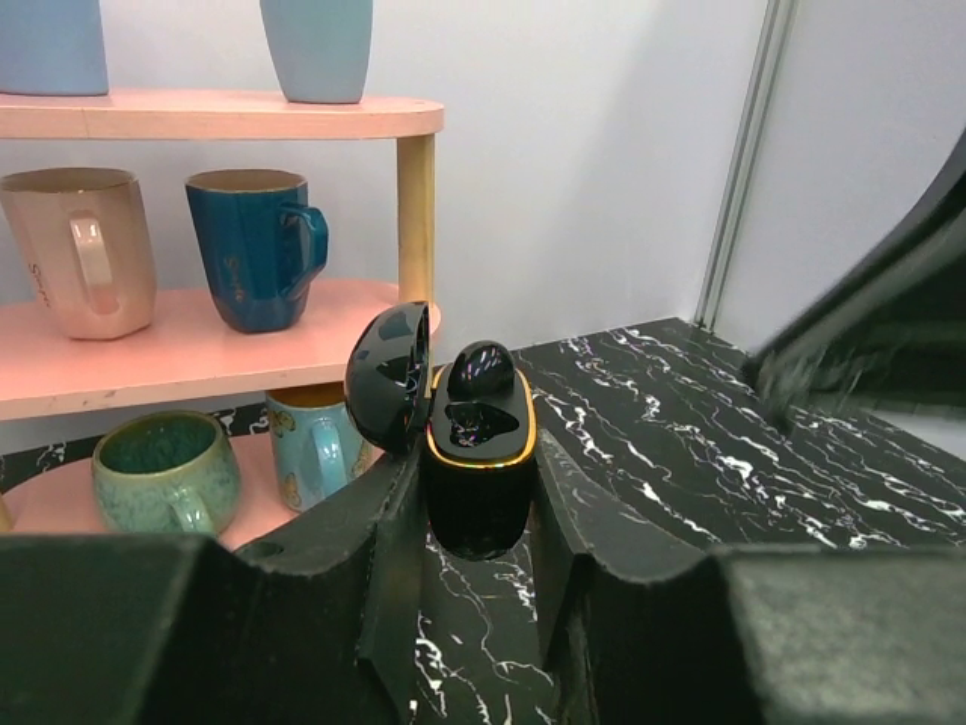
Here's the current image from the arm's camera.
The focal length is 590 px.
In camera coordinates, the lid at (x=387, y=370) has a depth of 111 mm.
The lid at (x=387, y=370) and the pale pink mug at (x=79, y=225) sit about 345 mm from each other.
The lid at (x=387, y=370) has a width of 16 mm.
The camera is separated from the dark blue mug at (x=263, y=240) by 410 mm.
